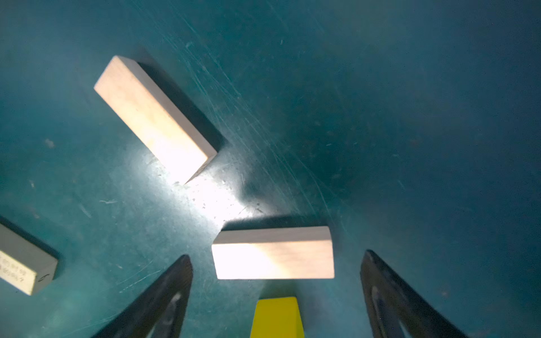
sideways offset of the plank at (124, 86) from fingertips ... Left 3.2in.
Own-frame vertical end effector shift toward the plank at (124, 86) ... Up.
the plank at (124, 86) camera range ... 4.2in.
